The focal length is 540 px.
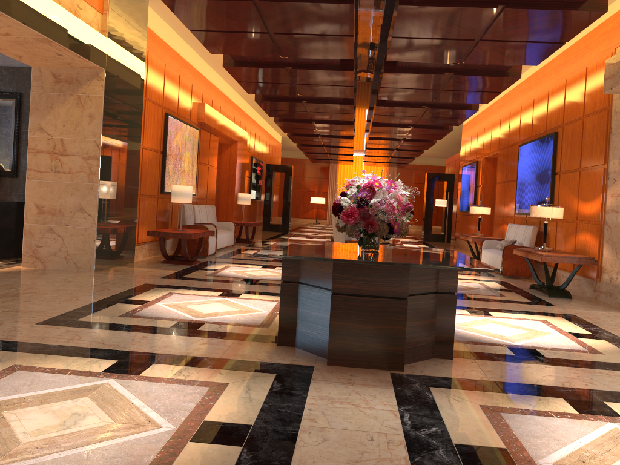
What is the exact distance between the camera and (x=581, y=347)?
4.59m

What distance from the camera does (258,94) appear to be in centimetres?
1098

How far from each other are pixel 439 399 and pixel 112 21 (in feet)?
21.6

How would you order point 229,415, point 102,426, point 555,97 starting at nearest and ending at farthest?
point 102,426
point 229,415
point 555,97

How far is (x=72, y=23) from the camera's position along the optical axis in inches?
250

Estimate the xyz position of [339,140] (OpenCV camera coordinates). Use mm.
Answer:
(976, -2356, 17835)

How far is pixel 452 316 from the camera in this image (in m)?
3.98

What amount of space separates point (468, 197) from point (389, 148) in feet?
14.2

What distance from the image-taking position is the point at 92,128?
23.8ft

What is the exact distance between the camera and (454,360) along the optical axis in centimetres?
396

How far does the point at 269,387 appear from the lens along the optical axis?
10.3ft

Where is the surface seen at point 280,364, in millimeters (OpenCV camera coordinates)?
(-202, 1033, 3620)

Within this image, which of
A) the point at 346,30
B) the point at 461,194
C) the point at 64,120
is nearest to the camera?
the point at 346,30

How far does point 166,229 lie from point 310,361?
18.6ft

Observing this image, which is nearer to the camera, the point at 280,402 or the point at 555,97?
the point at 280,402

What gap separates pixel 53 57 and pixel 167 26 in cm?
332

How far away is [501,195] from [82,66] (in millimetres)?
9389

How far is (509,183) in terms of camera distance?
1193 cm

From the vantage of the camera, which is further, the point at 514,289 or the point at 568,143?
the point at 568,143

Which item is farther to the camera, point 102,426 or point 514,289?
point 514,289

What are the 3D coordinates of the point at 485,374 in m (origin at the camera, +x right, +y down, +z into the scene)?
(1.20, 1.12, 3.66)

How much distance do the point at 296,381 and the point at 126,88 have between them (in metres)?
6.01

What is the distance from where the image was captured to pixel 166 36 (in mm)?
9671
